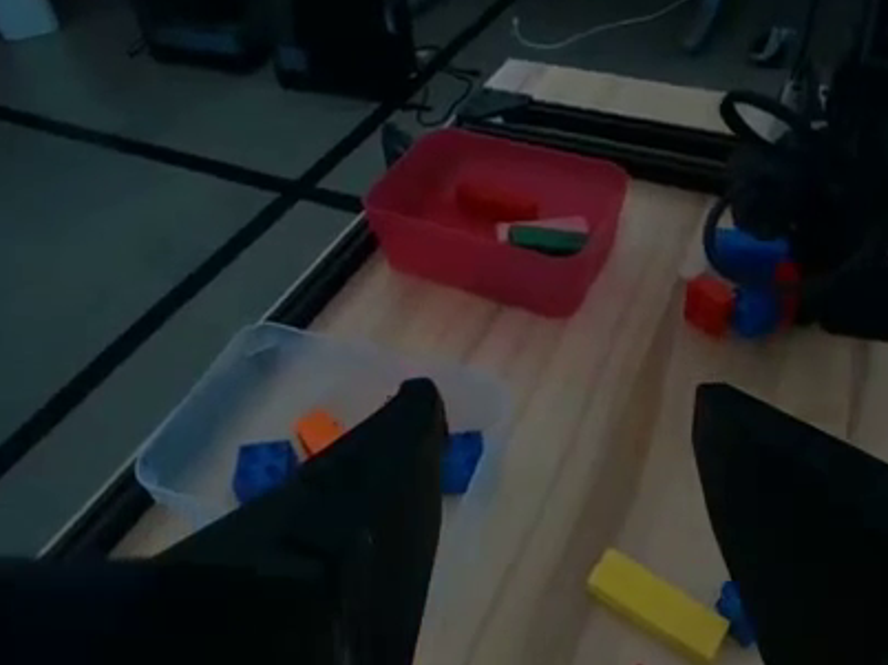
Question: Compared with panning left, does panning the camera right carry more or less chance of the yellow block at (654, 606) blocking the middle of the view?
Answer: more

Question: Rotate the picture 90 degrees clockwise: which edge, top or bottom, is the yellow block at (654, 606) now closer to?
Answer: bottom

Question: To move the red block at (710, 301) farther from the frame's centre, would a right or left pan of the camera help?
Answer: left

